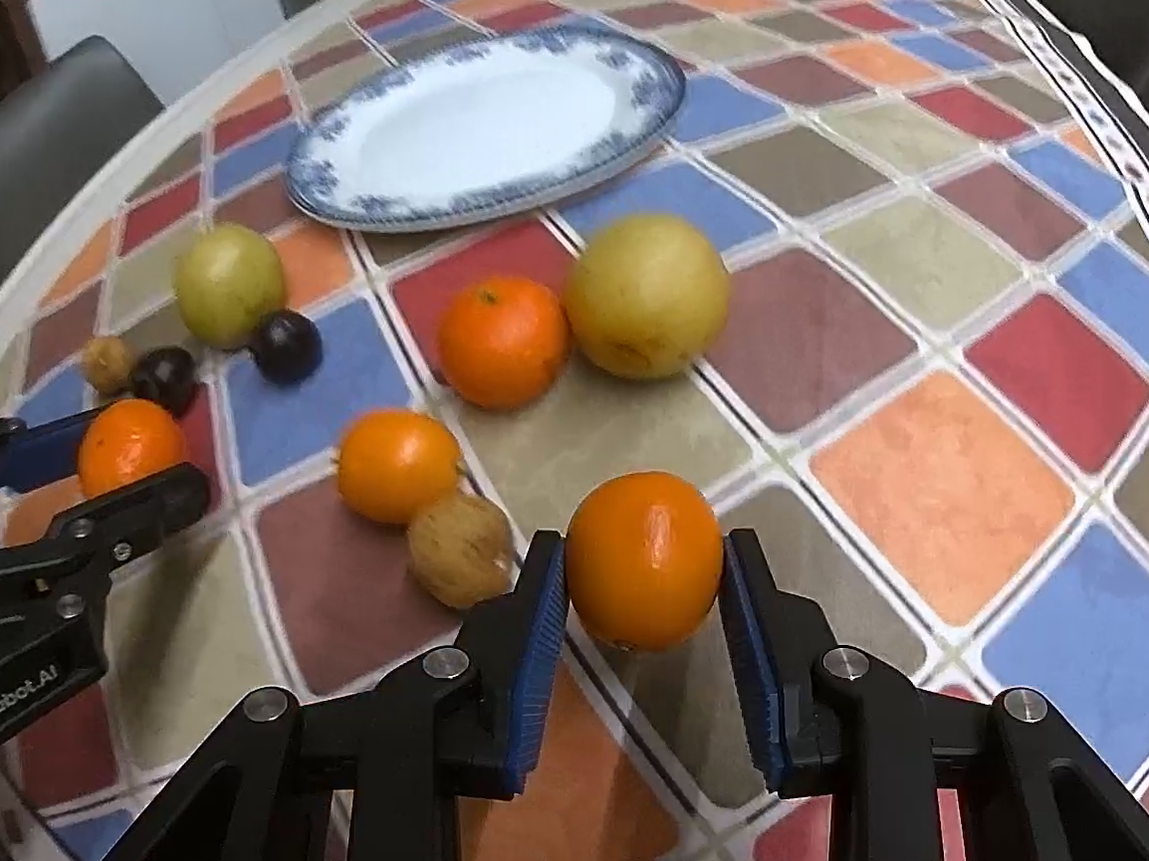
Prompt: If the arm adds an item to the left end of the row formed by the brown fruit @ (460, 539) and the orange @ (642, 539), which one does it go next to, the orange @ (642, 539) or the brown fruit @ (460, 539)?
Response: the brown fruit

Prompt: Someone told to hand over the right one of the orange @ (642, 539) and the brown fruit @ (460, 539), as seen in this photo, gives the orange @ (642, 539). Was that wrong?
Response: no

